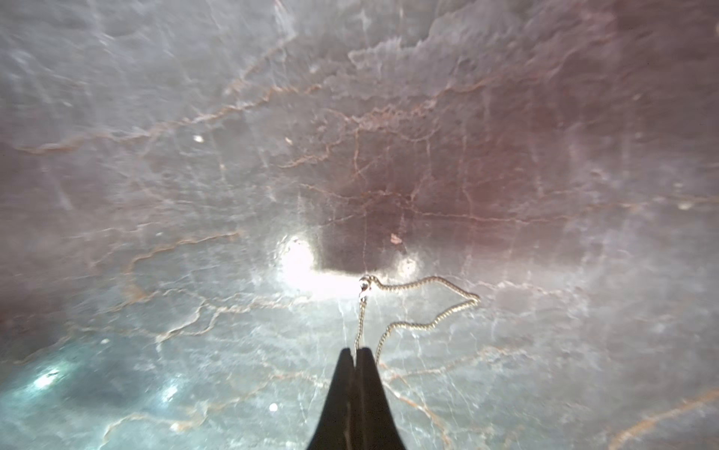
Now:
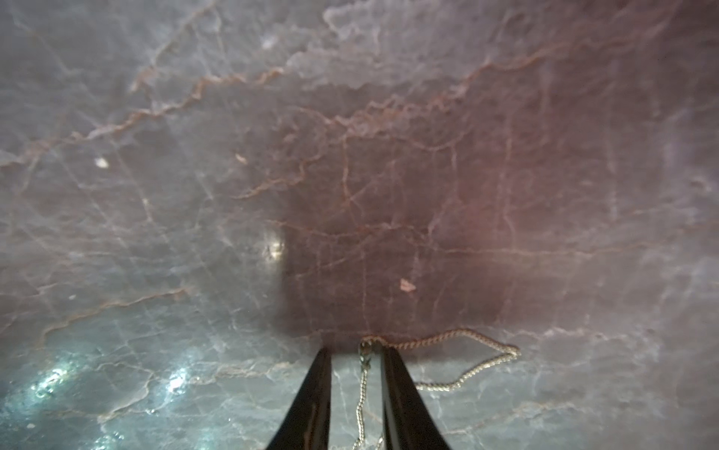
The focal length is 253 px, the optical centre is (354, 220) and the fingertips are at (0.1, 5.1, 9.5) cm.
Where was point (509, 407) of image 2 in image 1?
[474, 350]
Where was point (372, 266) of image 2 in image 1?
[371, 222]
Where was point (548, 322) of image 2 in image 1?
[500, 276]
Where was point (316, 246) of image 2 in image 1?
[333, 205]
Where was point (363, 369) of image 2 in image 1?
[362, 306]
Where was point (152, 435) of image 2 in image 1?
[195, 357]
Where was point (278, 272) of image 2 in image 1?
[305, 223]
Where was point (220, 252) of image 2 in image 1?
[267, 206]
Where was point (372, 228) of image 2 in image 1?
[372, 193]
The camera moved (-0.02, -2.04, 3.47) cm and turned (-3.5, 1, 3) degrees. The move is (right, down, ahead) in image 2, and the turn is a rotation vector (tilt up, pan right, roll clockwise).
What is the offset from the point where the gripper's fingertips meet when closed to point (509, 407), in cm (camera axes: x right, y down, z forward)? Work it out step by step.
In image 1: (474, 350)
Lens distortion: small
Without the rotation = (474, 350) rotated by (3.5, -1, -3) degrees = (471, 324)
Shift in y = 324 - 407 = -83 px
Pixels from centre = 324 - 220 = 104 px
Depth = (focal length × move down - pixels from centre × move ahead) / shift = (253 × (-2.04) - 104 × 3.47) / (-83) = (-516.12 - 360.88) / (-83) = -877 / (-83) = 10.6 cm
Right of the camera ≈ 6.5 cm
Down from the camera ≈ 7.3 cm
Offset = (right, down, depth) - fingertips = (6.5, 7.3, 10.6) - (0.1, 5.1, 9.5) = (6.4, 2.2, 1.1) cm
Would closing now pinch that exact spot? no
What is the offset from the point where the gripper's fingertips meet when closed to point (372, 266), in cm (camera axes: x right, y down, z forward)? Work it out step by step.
In image 1: (371, 222)
Lens distortion: small
Without the rotation = (371, 222) rotated by (3.5, -1, -3) degrees = (366, 206)
Shift in y = 206 - 266 = -60 px
Pixels from centre = 206 - 220 = -14 px
Depth = (focal length × move down - pixels from centre × move ahead) / shift = (253 × (-2.04) - (-14) × 3.47) / (-60) = (-516.12 - (-48.58)) / (-60) = -467.54 / (-60) = 7.8 cm
Right of the camera = (x - centre x) × depth / focal length = (372 - 354) × 7.8 / 253 = 0.6 cm
Down from the camera = (y - centre y) × depth / focal length = (266 - 220) × 7.8 / 253 = 1.4 cm
Offset = (right, down, depth) - fingertips = (0.6, 1.4, 7.8) - (0.1, 5.1, 9.5) = (0.5, -3.7, -1.7) cm
Would closing now pinch that exact spot? no
